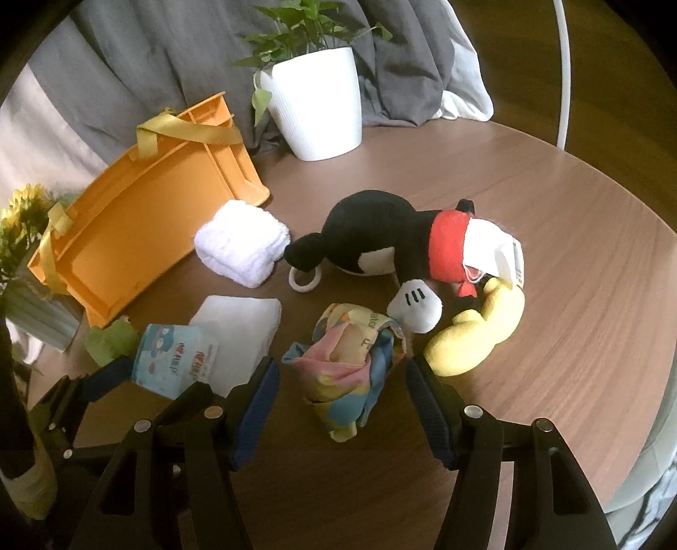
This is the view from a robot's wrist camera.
If you measured from the camera, would the spot at (488,424) or the spot at (143,399) be closer?
=> the spot at (488,424)
depth of the spot at (344,243)
=> ~0.153 m
Camera-to-spot at (190,391) range?
=> ~0.116 m
The spot at (283,241) is how far from the camera?
=> ~0.195 m
What's the depth to the spot at (461,171)?
=> ~0.245 m
Check whether the distance from the camera to the spot at (392,95) is below 0.59 m. (yes/no)
=> yes
